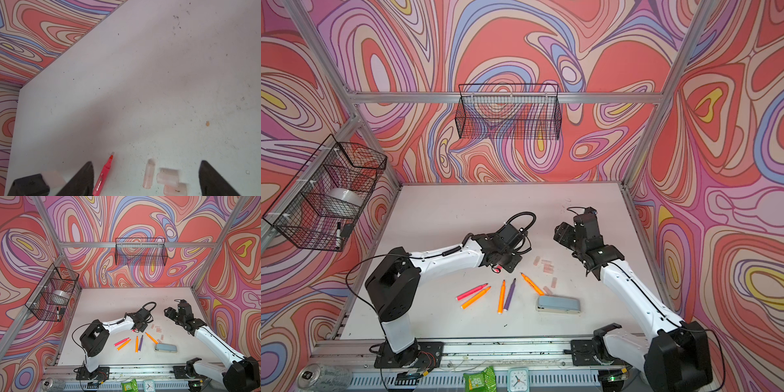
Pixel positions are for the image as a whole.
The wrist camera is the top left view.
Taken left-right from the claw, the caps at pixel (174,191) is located 5.4 centimeters to the right.
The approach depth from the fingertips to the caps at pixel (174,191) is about 7.3 centimeters.
